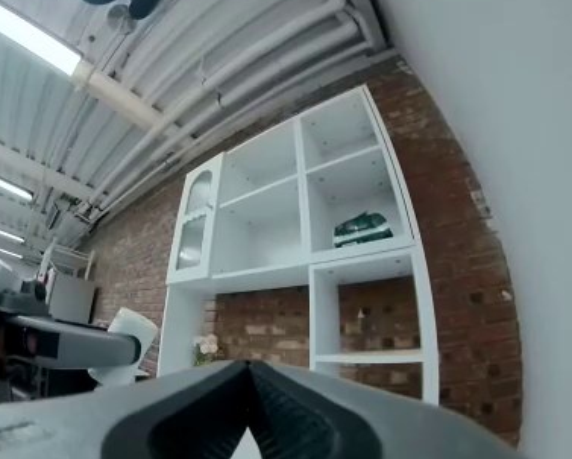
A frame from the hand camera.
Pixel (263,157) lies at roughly 117.5 cm from the camera.
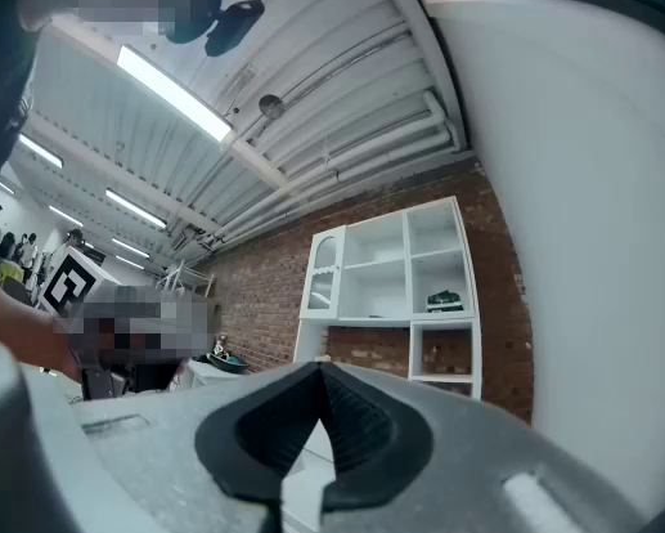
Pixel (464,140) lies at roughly 137.7 cm from the camera.
